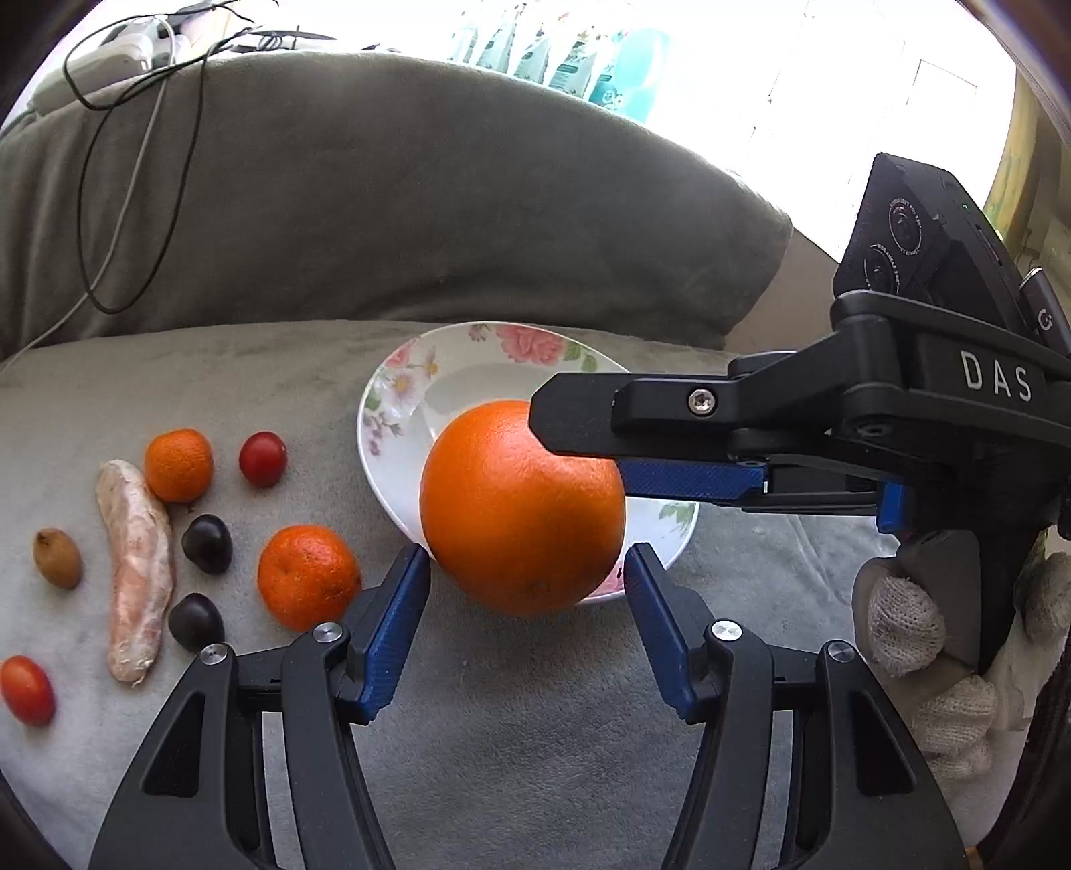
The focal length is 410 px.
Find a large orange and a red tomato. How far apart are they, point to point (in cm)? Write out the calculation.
Large orange: at (526, 527), depth ≈ 9.4 cm
Red tomato: at (262, 460), depth ≈ 15.9 cm
Difference across the image ≈ 12.1 cm
Depth difference = 15.9 − 9.4 = 6.5 cm
Total distance = √(difference across the image² + depth difference²) = √(12.1² + 6.5²) = 13.7 cm
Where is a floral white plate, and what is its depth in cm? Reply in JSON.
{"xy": [452, 369], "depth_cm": 23.5}
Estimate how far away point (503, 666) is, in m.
0.148
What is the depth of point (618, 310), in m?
0.384
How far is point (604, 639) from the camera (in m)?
0.168
